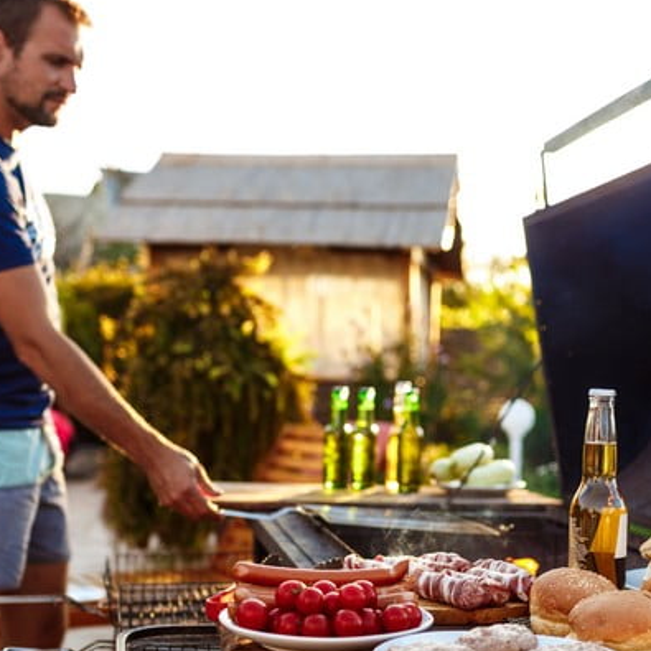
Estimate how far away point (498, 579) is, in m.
1.813
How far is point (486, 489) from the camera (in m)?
3.402
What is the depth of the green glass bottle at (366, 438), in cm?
361.9
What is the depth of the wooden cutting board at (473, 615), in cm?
172.9
